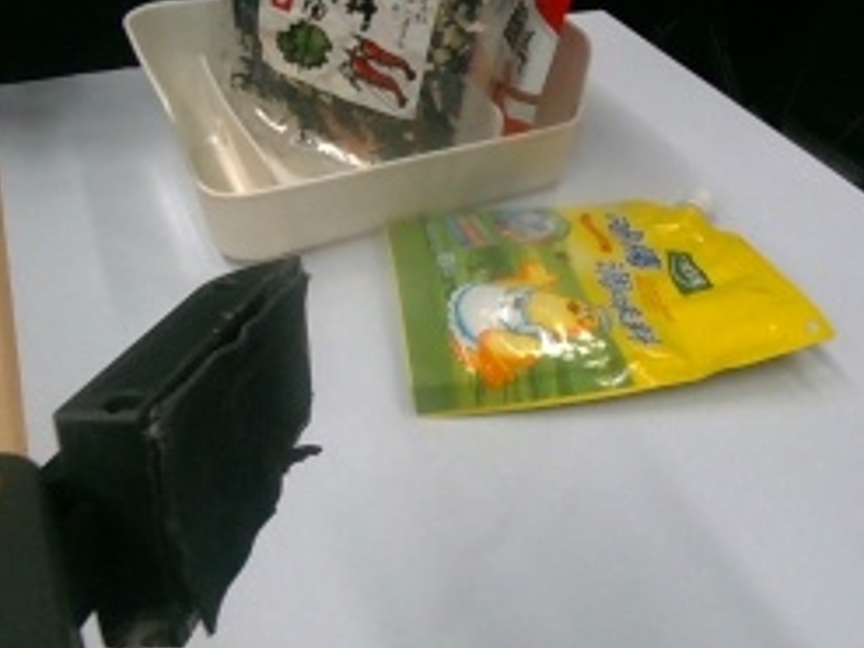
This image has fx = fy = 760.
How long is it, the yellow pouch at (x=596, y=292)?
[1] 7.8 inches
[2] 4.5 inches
1
